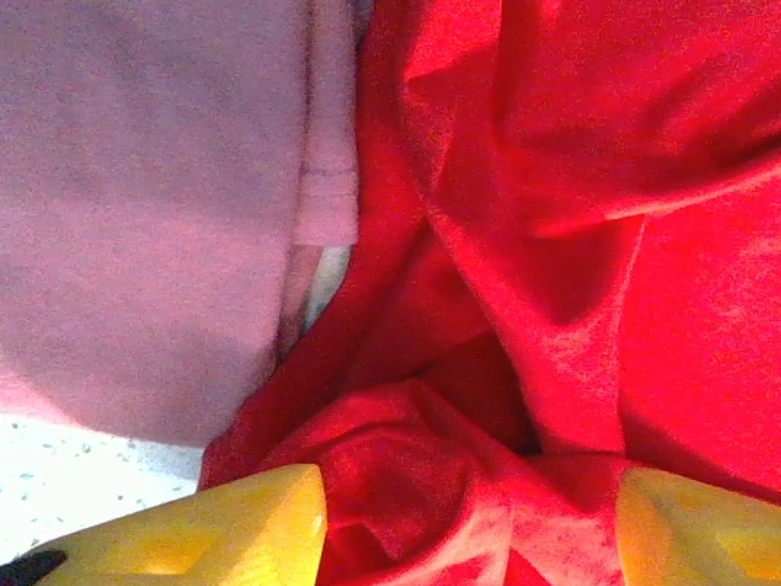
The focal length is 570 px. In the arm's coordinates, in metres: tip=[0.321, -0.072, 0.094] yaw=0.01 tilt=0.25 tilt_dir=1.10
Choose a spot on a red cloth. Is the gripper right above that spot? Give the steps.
Red cloth: at (662, 279)
Where the gripper would land: (441, 348)
Offset right in the picture ≈ 0.067 m
Offset up in the picture ≈ 0.016 m
Picture right, in the arm's axes = (cos(yaw), sin(yaw)) = (cos(0.01), sin(0.01)) = (1.000, 0.010)
Picture up, in the arm's axes = (-sin(yaw), cos(yaw)) = (-0.010, 1.000)
Move = offset right · picture right + offset up · picture up = 0.067 · (1.000, 0.010) + 0.016 · (-0.010, 1.000) = (0.067, 0.017) m
Target = tip + move = (0.321, -0.072) + (0.067, 0.017) = (0.388, -0.055) m
Length of the move = √(0.067² + 0.017²) = 0.069 m
Lined up (within 0.02 m)? 0.069 ≥ 0.02, so no
